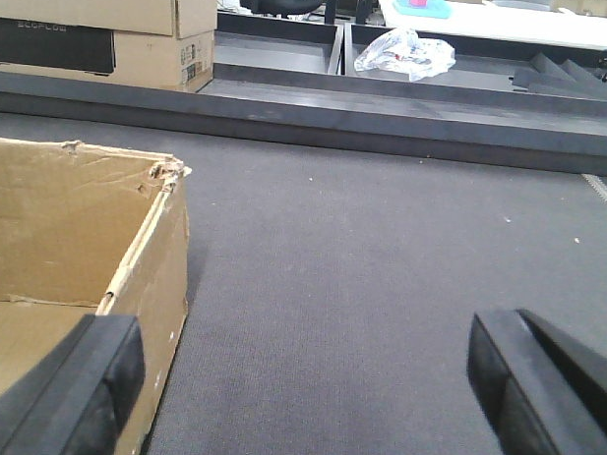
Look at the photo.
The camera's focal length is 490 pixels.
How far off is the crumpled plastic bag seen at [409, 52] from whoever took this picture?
155.3 cm
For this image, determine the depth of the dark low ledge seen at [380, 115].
82.6 cm
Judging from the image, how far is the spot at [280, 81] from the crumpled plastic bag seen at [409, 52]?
63.0 cm
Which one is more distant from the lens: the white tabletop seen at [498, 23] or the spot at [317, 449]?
The white tabletop seen at [498, 23]
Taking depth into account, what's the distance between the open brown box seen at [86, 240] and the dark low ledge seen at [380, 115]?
53.6 cm
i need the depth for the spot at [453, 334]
54.0 cm
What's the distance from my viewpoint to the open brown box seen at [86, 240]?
46.7 cm
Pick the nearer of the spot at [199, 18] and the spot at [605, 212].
The spot at [605, 212]
